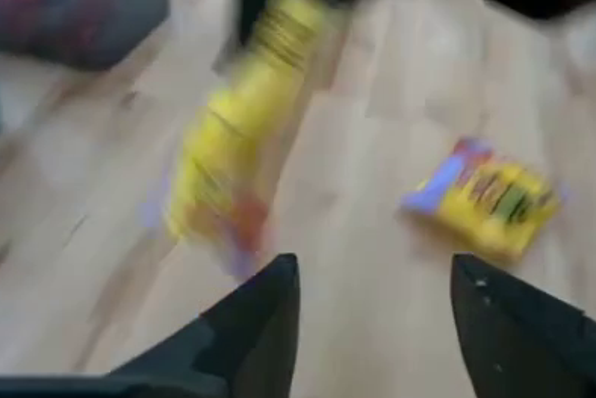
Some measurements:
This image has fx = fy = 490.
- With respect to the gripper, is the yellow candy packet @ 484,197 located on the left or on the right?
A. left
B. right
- B
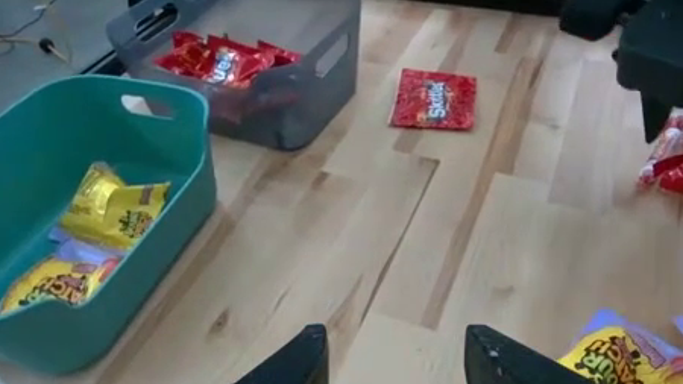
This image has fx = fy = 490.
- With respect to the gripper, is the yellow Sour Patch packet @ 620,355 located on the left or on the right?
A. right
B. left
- A
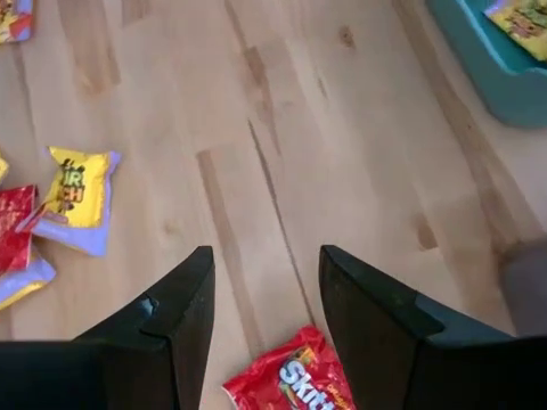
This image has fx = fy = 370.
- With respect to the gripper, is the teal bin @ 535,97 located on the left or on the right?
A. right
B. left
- A
